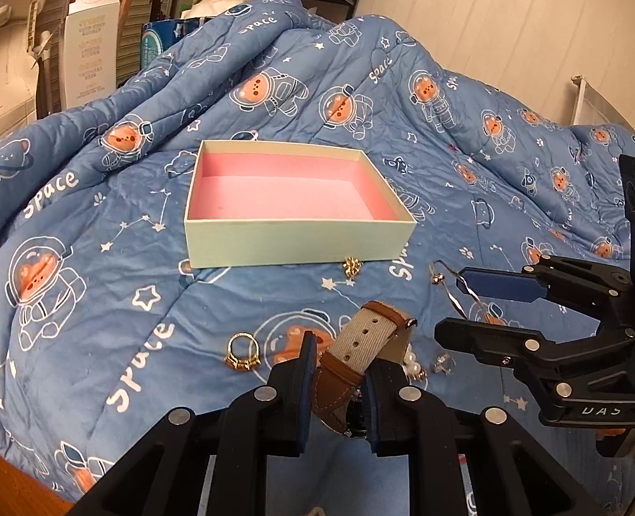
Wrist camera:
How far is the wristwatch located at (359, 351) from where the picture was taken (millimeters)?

Roughly 93 mm.

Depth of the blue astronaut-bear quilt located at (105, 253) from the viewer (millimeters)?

Roughly 195 mm.

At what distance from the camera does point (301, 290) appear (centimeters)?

22.9 cm from the camera.

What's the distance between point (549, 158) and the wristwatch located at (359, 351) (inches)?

I get 30.2 in.

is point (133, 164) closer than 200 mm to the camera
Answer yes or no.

No

